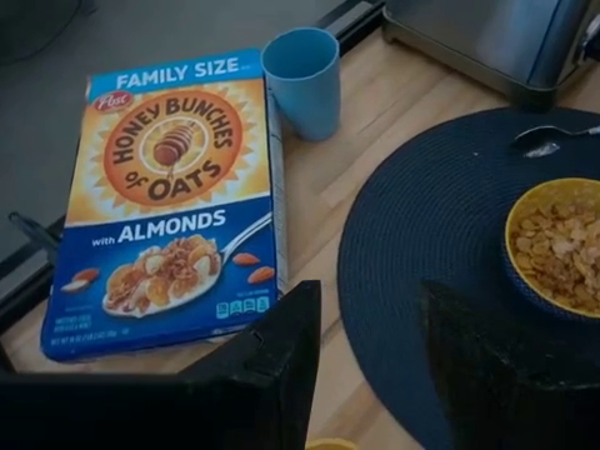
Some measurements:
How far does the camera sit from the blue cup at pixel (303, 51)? ~0.429m.
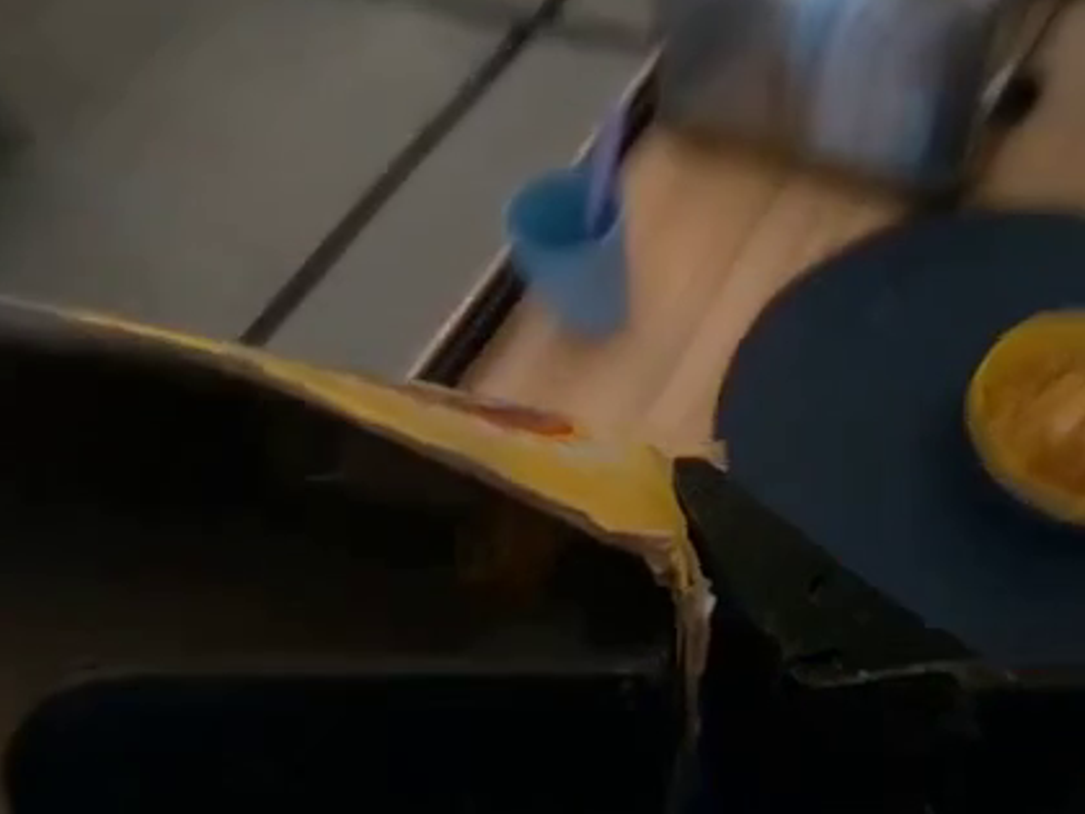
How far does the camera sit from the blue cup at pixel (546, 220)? ~0.554m.
